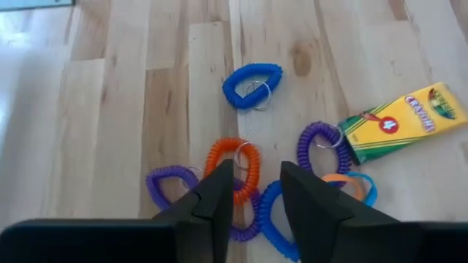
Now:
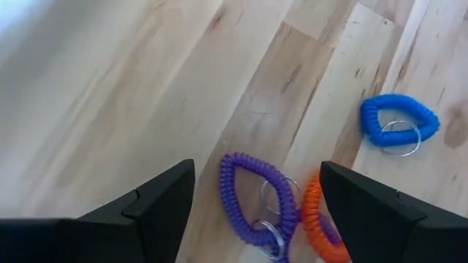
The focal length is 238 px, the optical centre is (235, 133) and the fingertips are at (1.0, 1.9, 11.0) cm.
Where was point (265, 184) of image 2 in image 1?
[181, 181]
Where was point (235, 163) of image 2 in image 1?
[154, 178]
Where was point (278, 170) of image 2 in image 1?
[184, 167]
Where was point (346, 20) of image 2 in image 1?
[187, 41]
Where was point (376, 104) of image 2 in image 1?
[230, 83]
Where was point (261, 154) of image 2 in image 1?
[170, 161]
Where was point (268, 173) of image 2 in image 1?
[178, 172]
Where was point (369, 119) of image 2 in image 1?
[230, 95]
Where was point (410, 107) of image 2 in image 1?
[257, 70]
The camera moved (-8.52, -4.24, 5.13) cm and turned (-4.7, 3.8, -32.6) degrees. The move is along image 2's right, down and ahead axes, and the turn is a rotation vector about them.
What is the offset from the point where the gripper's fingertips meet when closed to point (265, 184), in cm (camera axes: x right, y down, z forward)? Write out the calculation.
In image 1: (181, 181)
Lens distortion: small
Corrected for the turn = (181, 181) rotated by (4.7, -3.8, 32.6) degrees = (153, 121)
Shift in x = 153 - 265 = -112 px
Pixels from centre = 153 - 235 = -82 px
Depth = (focal length * move right - pixels from centre * move ahead) / shift = (238 * (-8.52) - (-82) * 5.13) / (-112) = (-2027.76 - (-420.66)) / (-112) = -1607.1 / (-112) = 14.3 cm
Right of the camera = (x - centre x) * depth / focal length = (265 - 235) * 14.3 / 238 = 1.8 cm
Down from the camera = (y - centre y) * depth / focal length = (184 - 133) * 14.3 / 238 = 3.1 cm
Offset = (right, down, depth) - fingertips = (1.8, 3.1, 14.3) - (1.0, 1.9, 11.0) = (0.8, 1.2, 3.3) cm
If I closed now, would that point be between the fingertips? no
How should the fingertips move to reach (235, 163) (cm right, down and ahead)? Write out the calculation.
In image 1: (154, 178)
Lens distortion: small
Corrected for the turn = (154, 178) rotated by (4.7, -3.8, 32.6) degrees = (131, 104)
Shift in x = 131 - 235 = -104 px
Pixels from centre = 131 - 235 = -104 px
Depth = (focal length * move right - pixels from centre * move ahead) / shift = (238 * (-8.52) - (-104) * 5.13) / (-104) = (-2027.76 - (-533.52)) / (-104) = -1494.24 / (-104) = 14.4 cm
Right of the camera = (x - centre x) * depth / focal length = (235 - 235) * 14.4 / 238 = 0.0 cm
Down from the camera = (y - centre y) * depth / focal length = (163 - 133) * 14.4 / 238 = 1.8 cm
Offset = (right, down, depth) - fingertips = (0.0, 1.8, 14.4) - (1.0, 1.9, 11.0) = (-1.0, -0.1, 3.4) cm
If I closed now, would that point be between the fingertips? no
